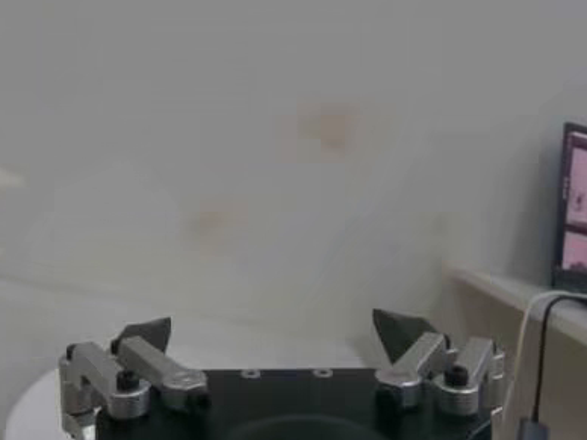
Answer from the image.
how far between the point at (11, 390) and the point at (159, 71)
Report lengths in millimetres.
=> Somewhere around 464 millimeters.
how far between the point at (6, 96) and the point at (276, 194)
Report lengths in millimetres.
=> Somewhere around 416 millimeters.
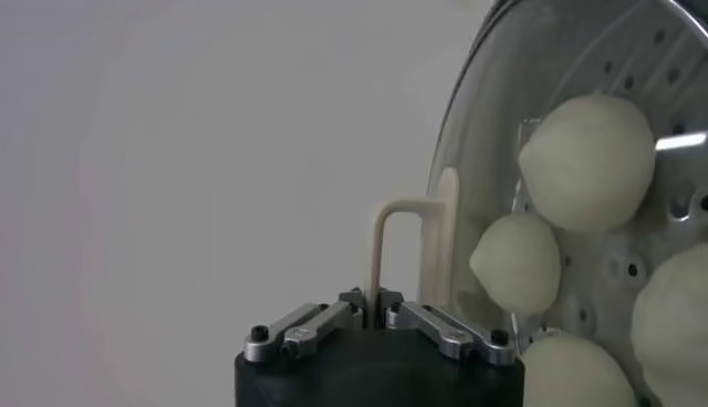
how far between the point at (157, 51) and the point at (455, 21)
Report lengths in millimetres.
=> Somewhere around 415 millimeters.
how far between the point at (90, 165) and the point at (71, 317)
Report lengths in millimetres.
=> Somewhere around 221 millimeters.
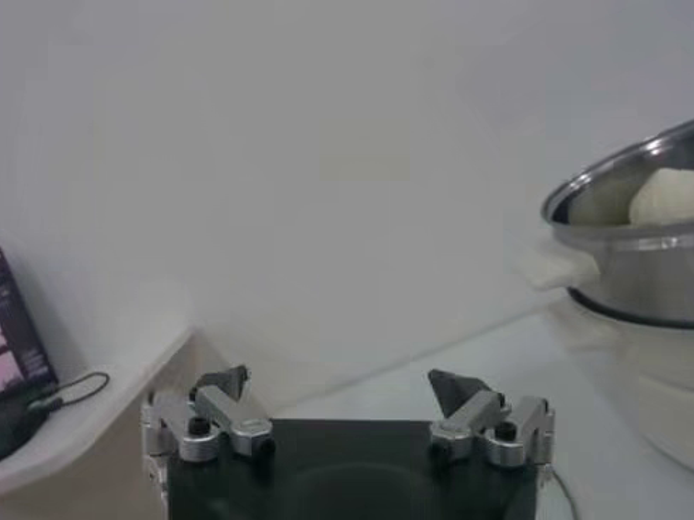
how far between the point at (33, 122) and the point at (568, 215)
Report lengths in millimetres.
=> Somewhere around 798 millimeters.
how far between the point at (665, 307) and the point at (240, 281)
Report lengths in millimetres.
=> Somewhere around 594 millimeters.
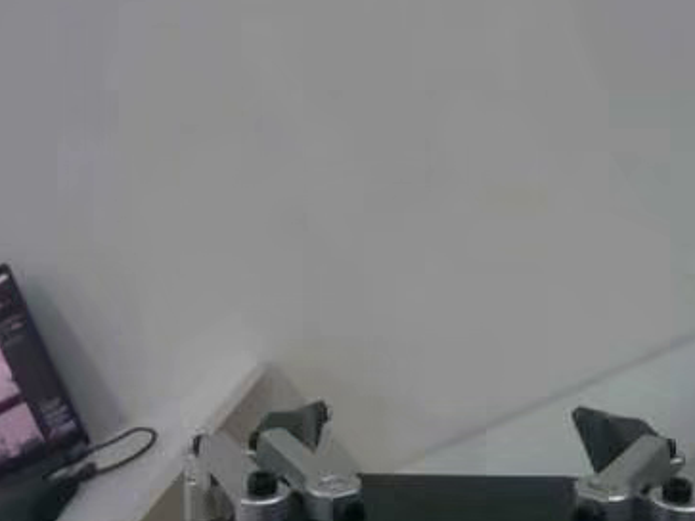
how far between the point at (617, 31) and the point at (247, 242)
Report lengths in millimetres.
=> Somewhere around 492 millimeters.
how far between the point at (592, 397) and the point at (494, 230)
Report lengths in millimetres.
=> Somewhere around 223 millimeters.
